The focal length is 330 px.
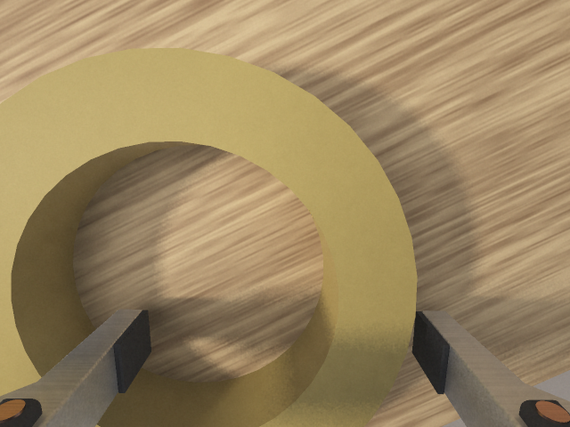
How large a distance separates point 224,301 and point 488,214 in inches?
3.38

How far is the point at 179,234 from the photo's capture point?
99mm

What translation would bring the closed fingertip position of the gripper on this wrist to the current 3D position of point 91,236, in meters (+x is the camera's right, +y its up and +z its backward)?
(-0.057, 0.027, -0.003)

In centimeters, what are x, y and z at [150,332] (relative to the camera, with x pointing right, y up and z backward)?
(-4.2, -3.7, -10.4)

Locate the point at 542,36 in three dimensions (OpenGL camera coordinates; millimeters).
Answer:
(73, 50, -94)

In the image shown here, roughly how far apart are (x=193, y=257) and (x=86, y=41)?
0.07 m

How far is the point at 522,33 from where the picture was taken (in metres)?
0.09

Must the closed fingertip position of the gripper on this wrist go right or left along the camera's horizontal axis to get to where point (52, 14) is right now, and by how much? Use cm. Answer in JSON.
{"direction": "left", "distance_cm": 6.1}

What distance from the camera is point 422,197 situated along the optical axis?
10.0 centimetres

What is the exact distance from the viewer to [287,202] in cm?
9.9

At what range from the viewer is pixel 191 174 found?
0.10m

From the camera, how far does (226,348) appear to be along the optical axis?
106 mm

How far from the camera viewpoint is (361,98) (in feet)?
0.31

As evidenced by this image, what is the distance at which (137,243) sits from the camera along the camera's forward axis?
99 mm

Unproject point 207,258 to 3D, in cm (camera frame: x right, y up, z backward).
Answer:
(-2.4, -1.4, -10.1)

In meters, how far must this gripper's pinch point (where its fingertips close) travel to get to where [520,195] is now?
0.08

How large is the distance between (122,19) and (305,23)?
0.162 feet

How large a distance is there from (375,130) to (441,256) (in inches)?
1.76

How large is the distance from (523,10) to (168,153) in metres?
0.11

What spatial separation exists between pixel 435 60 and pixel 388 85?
0.049 feet

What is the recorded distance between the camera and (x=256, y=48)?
9.1 centimetres
